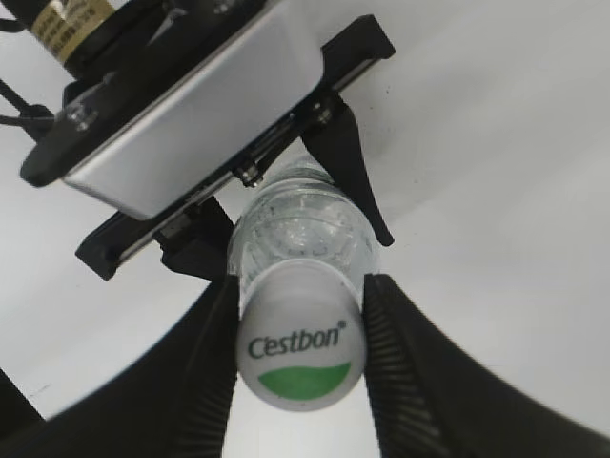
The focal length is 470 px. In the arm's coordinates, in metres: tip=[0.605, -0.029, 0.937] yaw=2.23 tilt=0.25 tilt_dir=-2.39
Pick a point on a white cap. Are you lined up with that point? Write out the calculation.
White cap: at (300, 347)
Going straight down, the gripper lands at: (303, 309)
Offset right in the image ≈ -0.001 m
Offset up in the image ≈ -0.001 m
Image right, in the arm's axes = (cos(yaw), sin(yaw)) = (cos(2.23), sin(2.23)) = (-0.612, 0.790)
Image up, in the arm's axes = (-sin(yaw), cos(yaw)) = (-0.790, -0.612)
Move = offset right * image right + offset up * image up = -0.001 * (-0.612, 0.790) + (-0.001) * (-0.790, -0.612) = (0.001, 0.000) m
Goal = tip + move = (0.605, -0.029) + (0.001, 0.000) = (0.606, -0.029) m
Length of the move = sqrt(0.001^2 + 0.000^2) = 0.001 m
Lined up (within 0.02 m)? 0.001 < 0.02, so yes
